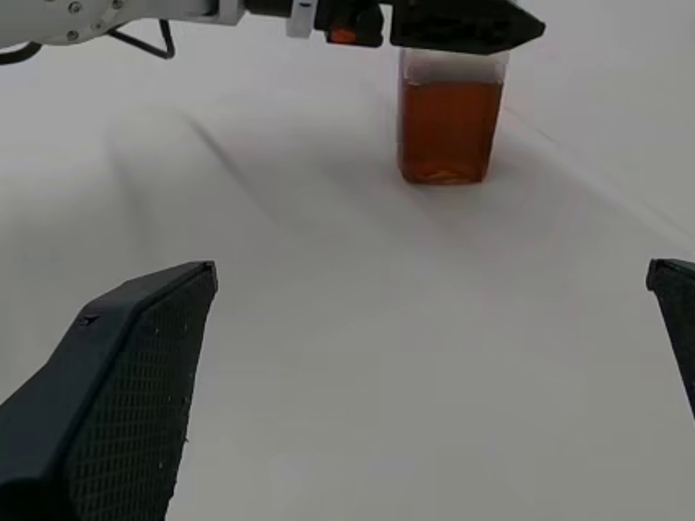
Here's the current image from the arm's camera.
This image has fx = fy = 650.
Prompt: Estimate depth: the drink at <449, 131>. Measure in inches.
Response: Roughly 13.7 inches.

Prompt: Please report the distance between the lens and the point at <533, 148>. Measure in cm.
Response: 39.1 centimetres, roughly.

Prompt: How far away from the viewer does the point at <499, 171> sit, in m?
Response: Its depth is about 0.373 metres.

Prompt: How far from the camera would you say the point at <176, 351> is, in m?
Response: About 0.086 metres.

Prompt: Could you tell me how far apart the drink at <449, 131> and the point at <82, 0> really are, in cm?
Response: I'd say 19.0 centimetres.

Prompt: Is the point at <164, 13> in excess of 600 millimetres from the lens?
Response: no

